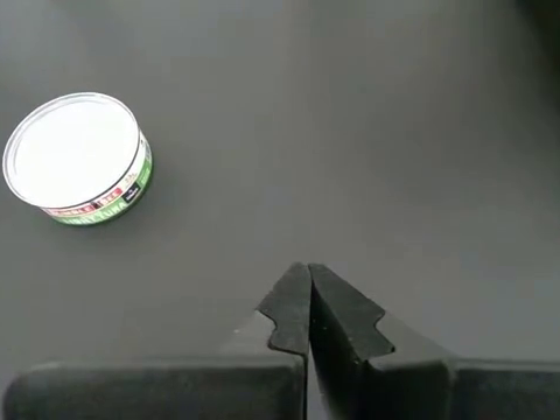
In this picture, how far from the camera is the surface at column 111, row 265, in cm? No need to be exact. Approximately 24 cm
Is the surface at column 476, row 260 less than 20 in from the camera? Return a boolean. True
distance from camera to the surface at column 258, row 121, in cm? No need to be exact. Approximately 28 cm
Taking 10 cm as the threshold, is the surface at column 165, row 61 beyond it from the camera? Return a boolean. True
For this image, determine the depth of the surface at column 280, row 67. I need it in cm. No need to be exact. Approximately 30 cm
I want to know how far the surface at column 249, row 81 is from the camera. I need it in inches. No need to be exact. Approximately 12 in
